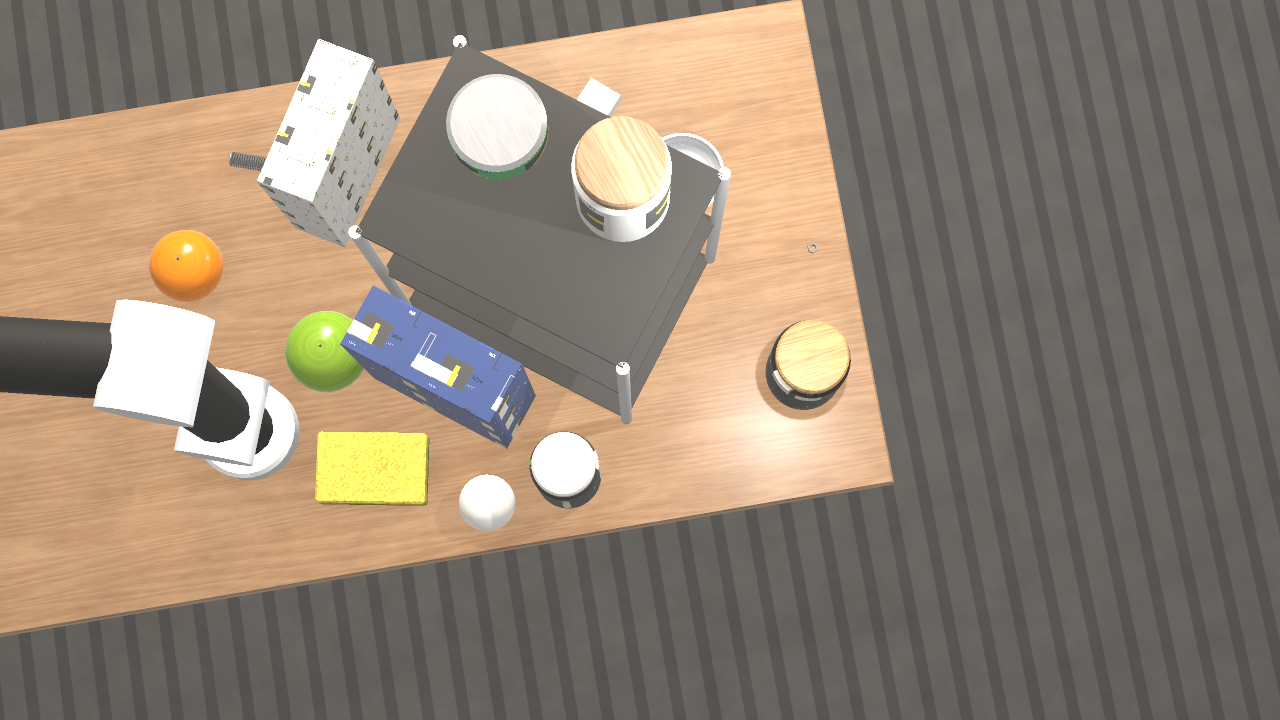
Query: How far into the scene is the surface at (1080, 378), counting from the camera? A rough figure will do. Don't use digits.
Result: Two hundred fifty-nine centimetres
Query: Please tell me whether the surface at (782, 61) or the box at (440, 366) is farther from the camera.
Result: The surface at (782, 61)
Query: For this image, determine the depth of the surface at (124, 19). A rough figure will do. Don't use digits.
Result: Two hundred sixty-seven centimetres
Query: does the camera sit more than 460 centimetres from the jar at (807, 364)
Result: No
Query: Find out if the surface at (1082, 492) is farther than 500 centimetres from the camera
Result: No
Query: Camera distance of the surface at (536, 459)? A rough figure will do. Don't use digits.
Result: One hundred eighty centimetres
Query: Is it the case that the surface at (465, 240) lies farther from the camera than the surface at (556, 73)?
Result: No
